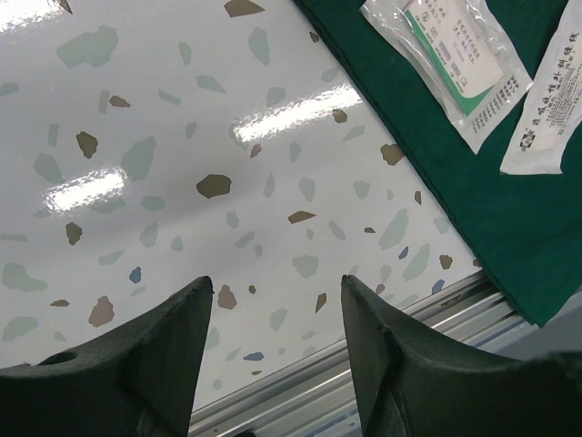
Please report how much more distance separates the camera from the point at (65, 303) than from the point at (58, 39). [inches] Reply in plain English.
Something like 2.0 inches.
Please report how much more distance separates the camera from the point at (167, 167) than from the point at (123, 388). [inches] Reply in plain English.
Something like 4.6 inches.
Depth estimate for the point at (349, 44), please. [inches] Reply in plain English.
Somewhere near 7.3 inches.
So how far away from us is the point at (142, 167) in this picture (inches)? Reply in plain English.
Somewhere near 7.2 inches.
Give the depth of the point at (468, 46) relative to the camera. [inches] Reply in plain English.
I'd say 8.1 inches.
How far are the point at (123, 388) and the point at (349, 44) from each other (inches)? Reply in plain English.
I get 7.2 inches.
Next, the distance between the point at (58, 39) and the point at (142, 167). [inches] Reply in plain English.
approx 2.5 inches
